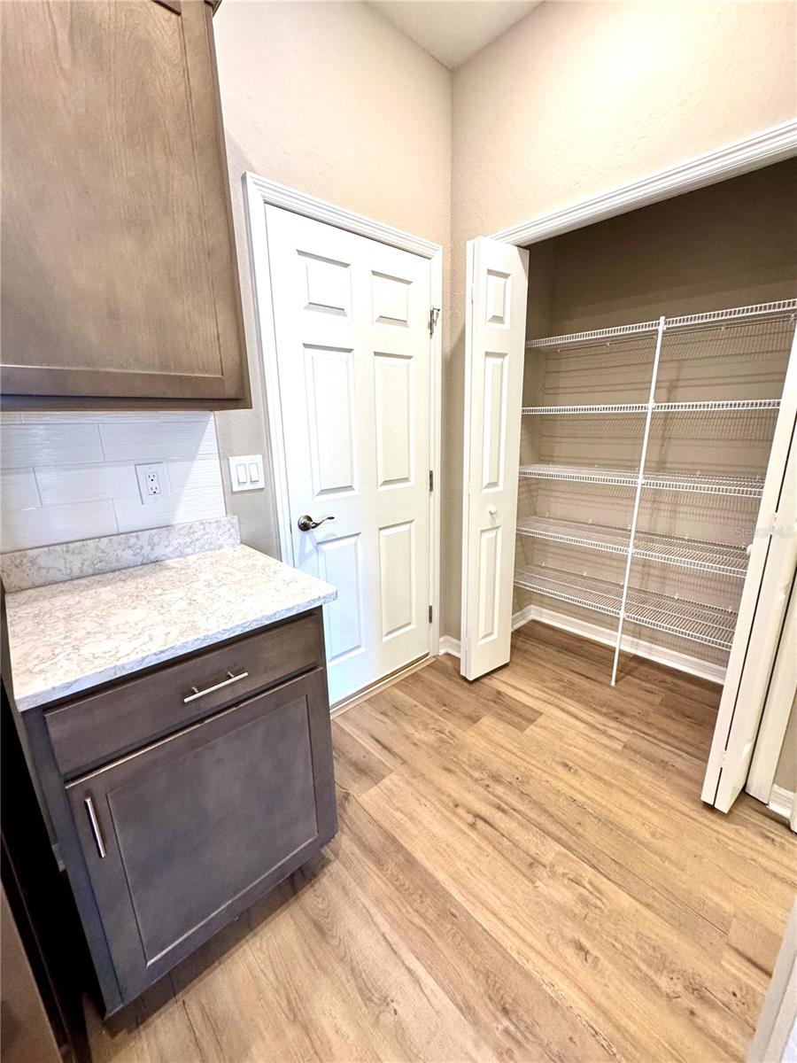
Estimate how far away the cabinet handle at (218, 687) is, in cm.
94.1
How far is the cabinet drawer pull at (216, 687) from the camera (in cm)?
94.1
